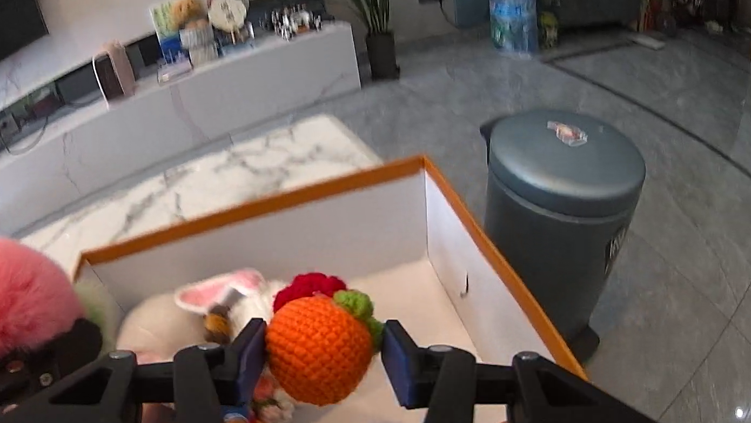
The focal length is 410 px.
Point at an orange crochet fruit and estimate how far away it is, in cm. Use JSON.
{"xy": [319, 348], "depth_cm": 11.7}
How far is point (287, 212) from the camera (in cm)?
30.7
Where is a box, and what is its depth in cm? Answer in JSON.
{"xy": [391, 228], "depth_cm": 33.9}
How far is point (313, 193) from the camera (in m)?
0.303
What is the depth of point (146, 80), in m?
1.504
